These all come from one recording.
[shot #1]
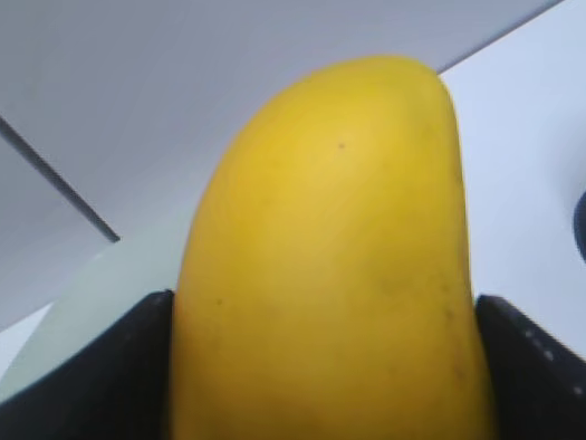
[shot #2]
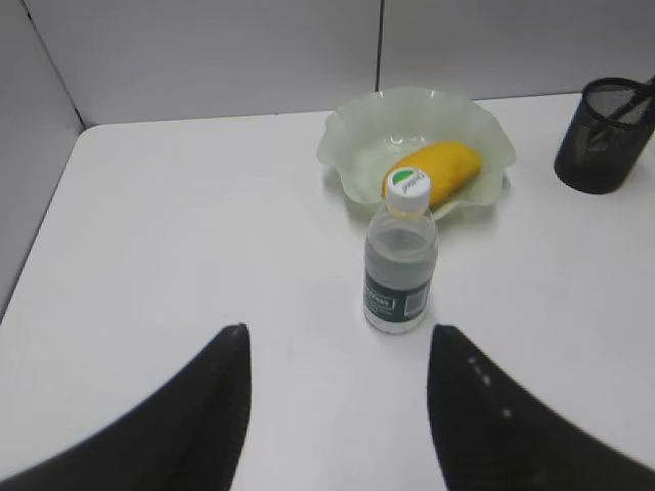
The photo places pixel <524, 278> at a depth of twenty inches.
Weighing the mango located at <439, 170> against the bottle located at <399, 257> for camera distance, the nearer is the bottle.
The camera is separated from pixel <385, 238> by fifteen inches.
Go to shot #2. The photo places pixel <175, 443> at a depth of three inches.
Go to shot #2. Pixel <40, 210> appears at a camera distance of twenty-two inches.
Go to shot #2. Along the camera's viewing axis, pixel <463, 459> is four inches out.
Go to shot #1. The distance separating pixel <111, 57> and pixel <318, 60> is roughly four inches.
